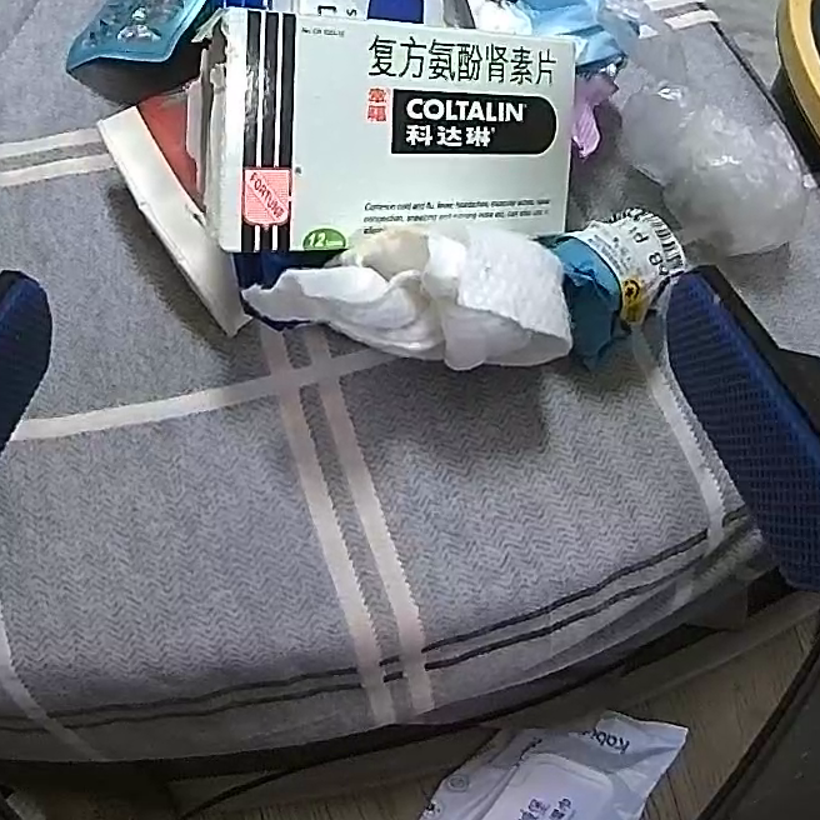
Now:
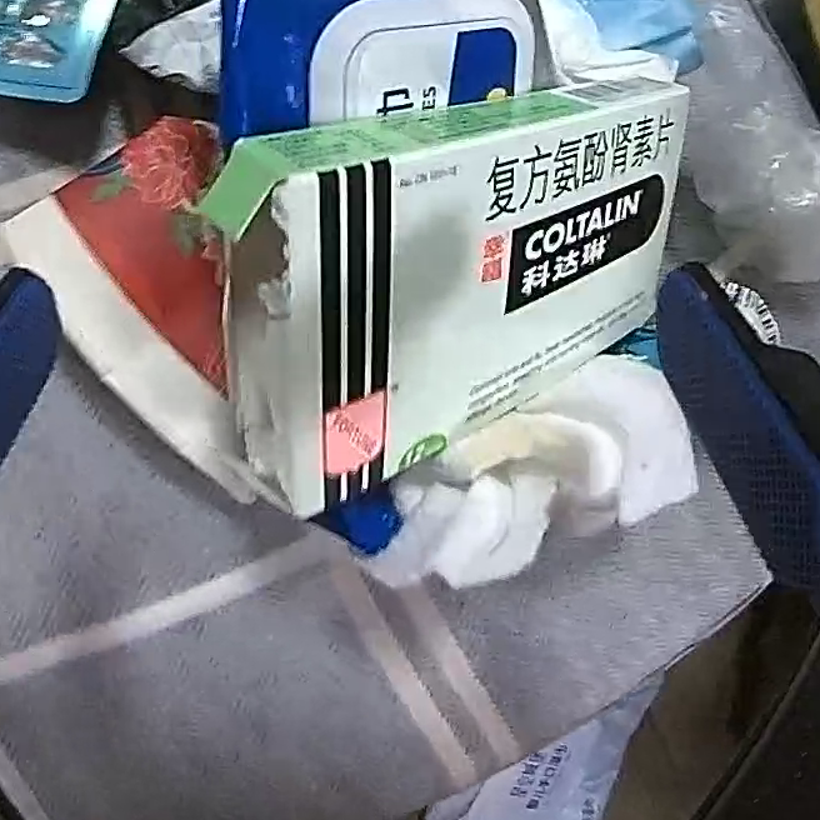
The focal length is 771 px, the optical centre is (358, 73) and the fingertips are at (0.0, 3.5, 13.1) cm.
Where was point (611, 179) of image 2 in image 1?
[489, 84]
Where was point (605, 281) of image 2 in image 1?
[496, 169]
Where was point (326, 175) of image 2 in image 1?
[254, 16]
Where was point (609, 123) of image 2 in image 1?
[484, 41]
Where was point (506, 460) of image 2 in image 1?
[384, 256]
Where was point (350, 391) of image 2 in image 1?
[263, 161]
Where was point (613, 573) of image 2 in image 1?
[535, 472]
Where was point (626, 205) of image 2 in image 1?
[509, 110]
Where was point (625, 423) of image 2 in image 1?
[475, 238]
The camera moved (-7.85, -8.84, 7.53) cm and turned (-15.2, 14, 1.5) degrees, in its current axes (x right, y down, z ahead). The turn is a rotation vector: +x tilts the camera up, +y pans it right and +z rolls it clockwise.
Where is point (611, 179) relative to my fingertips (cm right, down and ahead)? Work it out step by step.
In image 1: (489, 84)
Lens distortion: small
Without the rotation = (489, 84) rotated by (15.2, -14, -1.5) degrees = (297, -126)
Parallax in x = 297 − 611 = -314 px
Pixels from centre = 297 − 358 = -61 px
Depth = (focal length × move right − pixels from centre × move ahead) ÷ parallax = (771 × (-7.85) − (-61) × 7.53) ÷ (-314) = (-6052.35 − (-459.33)) ÷ (-314) = -5593.02 ÷ (-314) = 17.8 cm
Right of the camera ≈ 6.1 cm
Down from the camera ≈ 2.6 cm
Offset = (right, down, depth) − fingertips = (6.1, 2.6, 17.8) − (0.0, 3.5, 13.1) = (6.1, -0.9, 4.7) cm
Between the fingers? no
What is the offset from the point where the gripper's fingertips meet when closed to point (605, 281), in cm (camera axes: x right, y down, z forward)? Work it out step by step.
In image 1: (496, 169)
Lens distortion: large, but it mostly cancels out here
Without the rotation = (496, 169) rotated by (15.2, -14, -1.5) degrees = (305, -39)
Parallax in y = -39 − 281 = -320 px
Pixels from centre = -39 − 73 = -112 px
Depth = (focal length × move down − pixels from centre × move ahead) ÷ parallax = (771 × (-8.84) − (-112) × 7.53) ÷ (-320) = (-6815.64 − (-843.36)) ÷ (-320) = -5972.28 ÷ (-320) = 18.7 cm
Right of the camera ≈ 6.4 cm
Down from the camera ≈ 5.4 cm
Offset = (right, down, depth) − fingertips = (6.4, 5.4, 18.7) − (0.0, 3.5, 13.1) = (6.4, 1.9, 5.6) cm
Between the fingers? no
